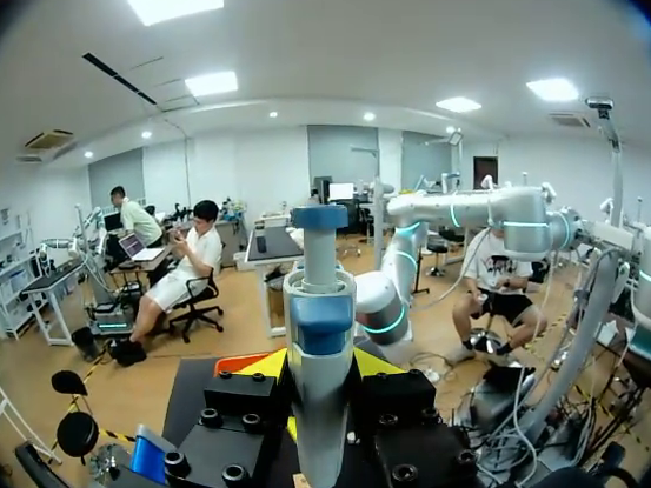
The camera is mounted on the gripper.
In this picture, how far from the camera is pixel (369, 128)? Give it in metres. Pixel (369, 128) sits about 5.440 metres away.
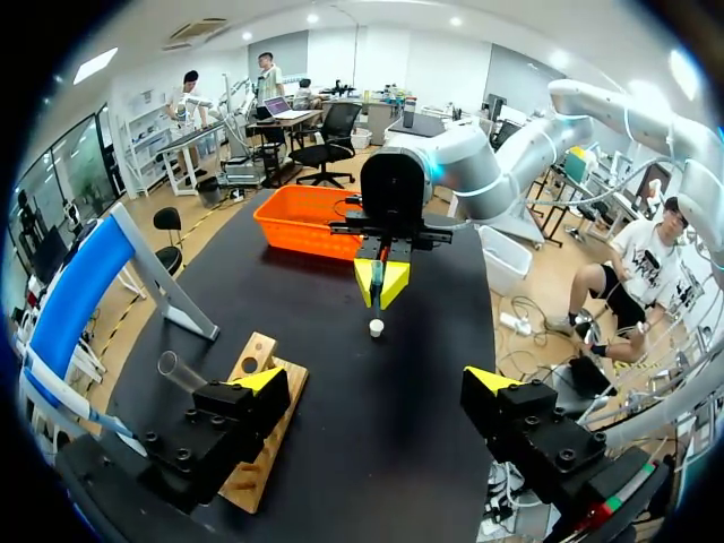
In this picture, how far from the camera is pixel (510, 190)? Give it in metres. Pixel (510, 190) sits about 0.344 metres away.
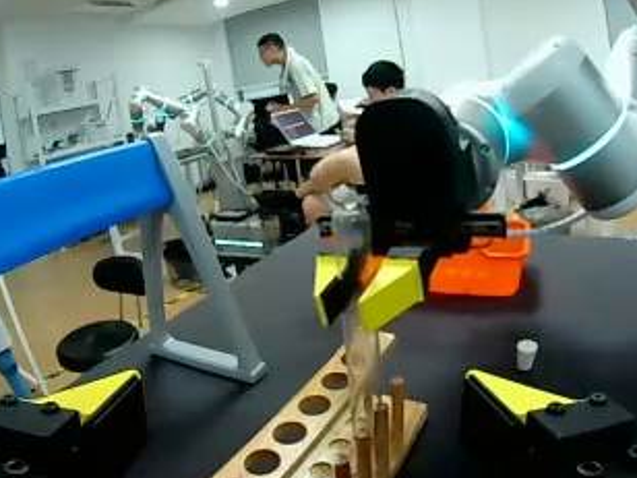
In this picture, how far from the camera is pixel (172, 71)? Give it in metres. Pixel (172, 71) sits about 5.489 metres away.
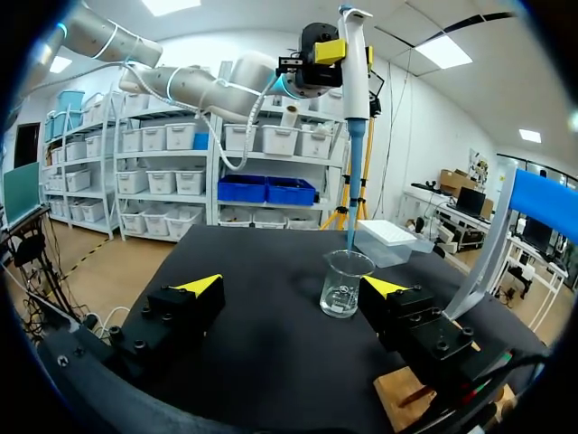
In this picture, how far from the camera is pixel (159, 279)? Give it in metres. Pixel (159, 279) sits about 0.249 metres away.
